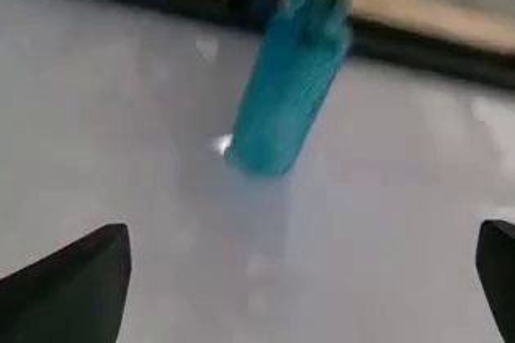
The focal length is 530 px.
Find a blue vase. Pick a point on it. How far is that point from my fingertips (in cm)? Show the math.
Where the fingertips would meet: at (297, 254), depth ≈ 10.9 cm
Blue vase: at (304, 46), depth ≈ 33.3 cm
Forward = object depth - fingertip depth = 33.3 - 10.9 = 22.4 cm
Right of the fingertips ≈ 2.6 cm
Down from the fingertips ≈ -9.3 cm
Distance = sqrt(forward^2 + right^2 + down^2) = sqrt(22.4^2 + 2.6^2 + (-9.3)^2) = 24.4 cm
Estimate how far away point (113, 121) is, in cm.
40.1
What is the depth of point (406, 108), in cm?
52.1
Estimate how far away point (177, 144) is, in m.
0.401
